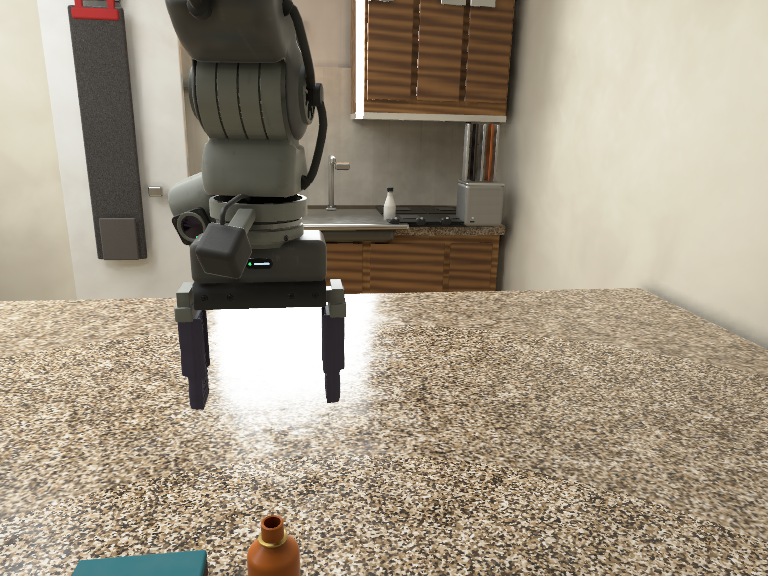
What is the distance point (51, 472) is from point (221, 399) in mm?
292

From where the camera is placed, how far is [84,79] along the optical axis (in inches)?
120.79

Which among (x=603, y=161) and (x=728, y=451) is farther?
(x=603, y=161)

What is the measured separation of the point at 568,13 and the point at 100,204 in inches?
103.89

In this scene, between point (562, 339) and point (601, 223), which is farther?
point (601, 223)

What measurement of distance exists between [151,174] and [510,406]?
2.919m

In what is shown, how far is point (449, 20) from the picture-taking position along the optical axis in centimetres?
268.5

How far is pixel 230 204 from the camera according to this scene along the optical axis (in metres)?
0.343

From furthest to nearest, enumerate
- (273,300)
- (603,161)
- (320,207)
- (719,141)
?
1. (320,207)
2. (603,161)
3. (719,141)
4. (273,300)

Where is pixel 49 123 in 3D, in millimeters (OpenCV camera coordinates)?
(-1930, -949, 3273)

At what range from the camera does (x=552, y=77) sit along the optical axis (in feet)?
8.075

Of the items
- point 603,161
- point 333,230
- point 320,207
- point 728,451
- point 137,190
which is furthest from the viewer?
point 320,207

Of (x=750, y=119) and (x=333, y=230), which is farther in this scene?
(x=333, y=230)

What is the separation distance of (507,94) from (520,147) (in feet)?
0.915

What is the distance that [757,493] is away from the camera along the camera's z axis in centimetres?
80.1

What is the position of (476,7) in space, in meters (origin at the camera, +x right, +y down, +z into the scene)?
(0.438, -1.328, 2.687)

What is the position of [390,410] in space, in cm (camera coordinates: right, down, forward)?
(1.2, 21.8, 100.9)

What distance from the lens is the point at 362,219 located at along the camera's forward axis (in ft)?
9.532

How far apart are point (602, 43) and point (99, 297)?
3051 millimetres

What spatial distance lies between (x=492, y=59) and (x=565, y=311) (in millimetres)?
1675

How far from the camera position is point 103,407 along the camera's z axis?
99.6 centimetres

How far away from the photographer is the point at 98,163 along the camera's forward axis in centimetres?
319.5

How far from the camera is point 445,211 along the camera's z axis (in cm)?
317.0
